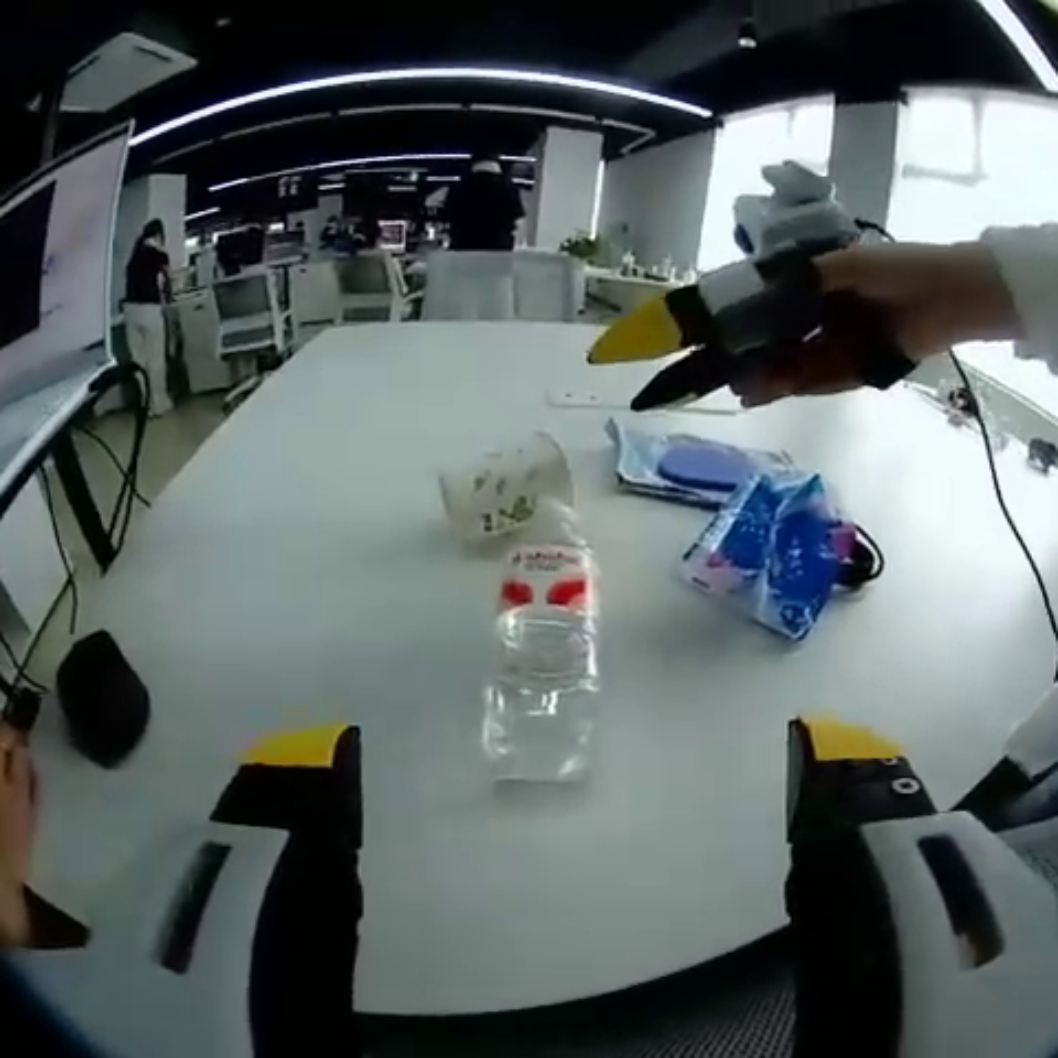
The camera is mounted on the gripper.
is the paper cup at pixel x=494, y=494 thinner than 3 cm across No
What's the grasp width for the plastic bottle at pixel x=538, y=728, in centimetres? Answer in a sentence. The plastic bottle at pixel x=538, y=728 is approximately 4.6 cm in width.
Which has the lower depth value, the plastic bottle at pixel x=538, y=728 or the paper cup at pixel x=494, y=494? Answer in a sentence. Between the plastic bottle at pixel x=538, y=728 and the paper cup at pixel x=494, y=494, the lens is nearest to the plastic bottle.
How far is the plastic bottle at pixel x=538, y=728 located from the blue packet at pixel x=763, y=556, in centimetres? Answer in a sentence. Taking depth into account, the plastic bottle at pixel x=538, y=728 and the blue packet at pixel x=763, y=556 are 18.1 cm apart.
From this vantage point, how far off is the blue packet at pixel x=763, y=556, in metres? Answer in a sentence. Relative to the camera, the blue packet at pixel x=763, y=556 sits at a depth of 0.291 m.
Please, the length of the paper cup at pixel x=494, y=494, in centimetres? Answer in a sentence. Based on the photo, the length of the paper cup at pixel x=494, y=494 is estimated at 8.8 cm.
